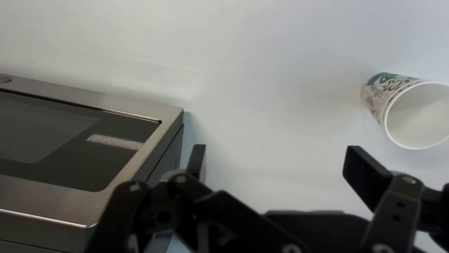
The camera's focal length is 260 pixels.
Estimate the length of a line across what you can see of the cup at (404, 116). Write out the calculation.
True span ≈ 8.5 cm
Edge pixels: (399, 145), (411, 77)
Span in the image = √((411 - 399)² + (145 - 77)²) = 69 px
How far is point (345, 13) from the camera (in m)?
0.380
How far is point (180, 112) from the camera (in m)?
0.419
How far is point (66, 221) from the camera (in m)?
0.204
